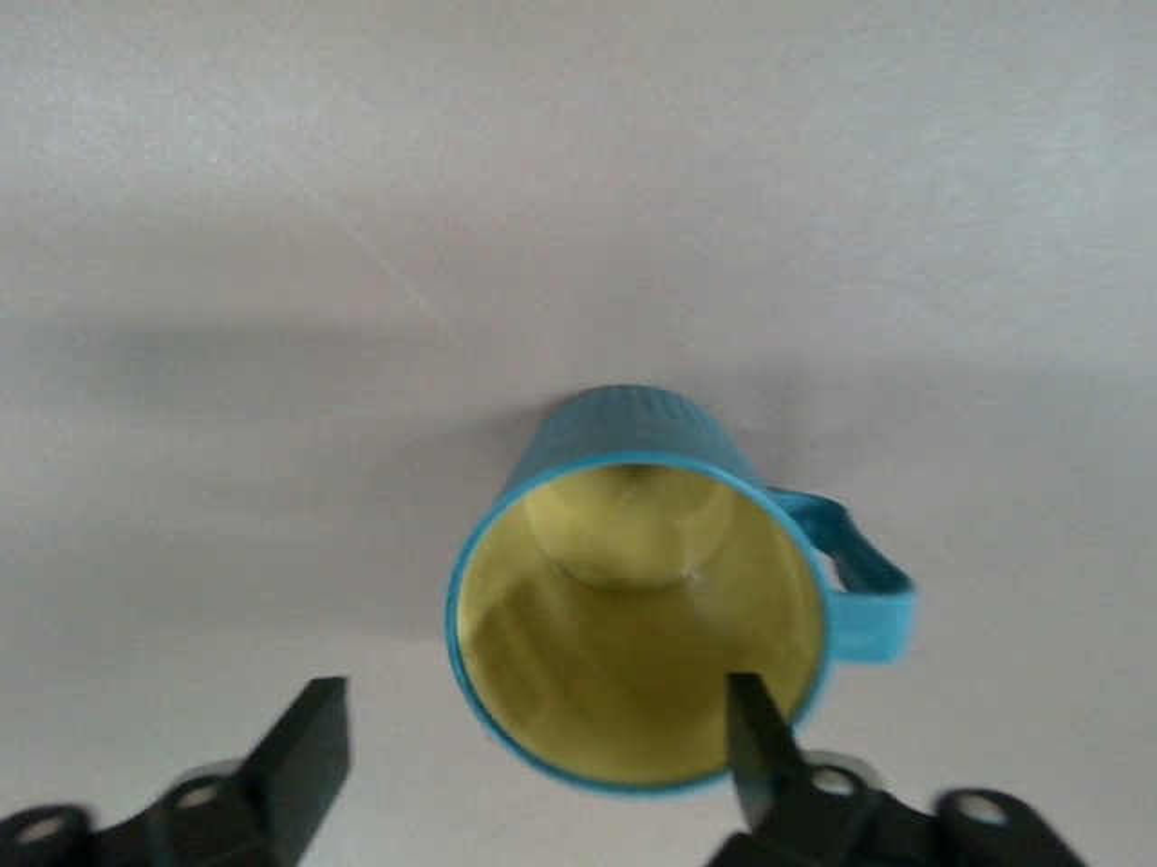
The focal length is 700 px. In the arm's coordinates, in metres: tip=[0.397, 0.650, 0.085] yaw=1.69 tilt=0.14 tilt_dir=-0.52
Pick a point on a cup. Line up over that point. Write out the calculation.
Cup: pixel (633, 569)
Where the gripper would land: (566, 565)
Gap right in the picture: about 0.023 m
Gap up in the picture: about -0.002 m
Picture right, in the arm's axes = (cos(yaw), sin(yaw)) = (cos(1.69), sin(1.69)) = (-0.119, 0.993)
Picture up, in the arm's axes = (-sin(yaw), cos(yaw)) = (-0.993, -0.119)
Move = gap right * picture right + gap up * picture up = 0.023 * (-0.119, 0.993) + (-0.002) * (-0.993, -0.119) = (-0.001, 0.023) m
Target = tip + move = (0.397, 0.650) + (-0.001, 0.023) = (0.396, 0.673) m
Length of the move = sqrt((-0.001)^2 + 0.023^2) = 0.023 m
Lined up to begin with (within 0.02 m)? 0.023 >= 0.02, so no
